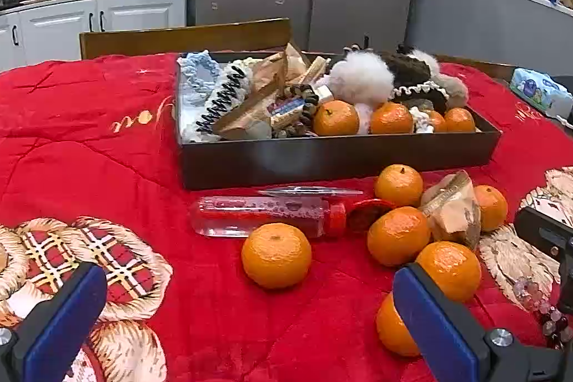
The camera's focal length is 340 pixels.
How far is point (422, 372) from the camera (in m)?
0.122
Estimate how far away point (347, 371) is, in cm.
12.8
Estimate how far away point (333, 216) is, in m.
0.189
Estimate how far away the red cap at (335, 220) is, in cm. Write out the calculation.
True size ≈ 2.0 cm
Edge pixels: (335, 202), (335, 236)
Apparent size = 236 - 202 = 34 px
Distance from the camera = focal length · true size / apparent size = 340 · 2.0 / 34 = 20.0 cm
